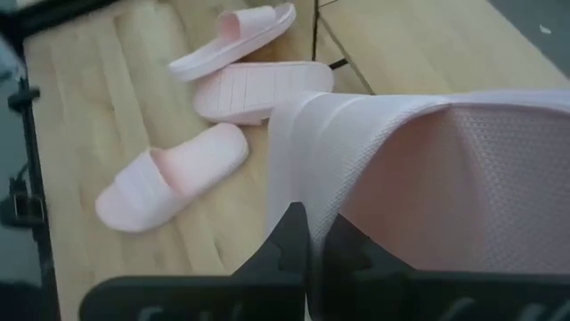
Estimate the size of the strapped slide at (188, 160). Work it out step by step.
Actual size ≈ 24.1 cm
Endpoints: (105, 223), (234, 127)
Apparent size = sqrt((234 - 105)^2 + (223 - 127)^2) = 161 px
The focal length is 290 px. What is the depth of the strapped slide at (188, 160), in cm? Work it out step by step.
Depth = focal length * actual size / apparent size = 290 * 24.1 / 161 = 43.4 cm
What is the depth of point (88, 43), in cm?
61.4
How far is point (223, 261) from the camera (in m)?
0.420
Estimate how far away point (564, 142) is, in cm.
10.4
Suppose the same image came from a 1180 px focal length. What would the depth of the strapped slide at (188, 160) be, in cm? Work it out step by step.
Depth = focal length * actual size / apparent size = 1180 * 24.1 / 161 = 176.6 cm
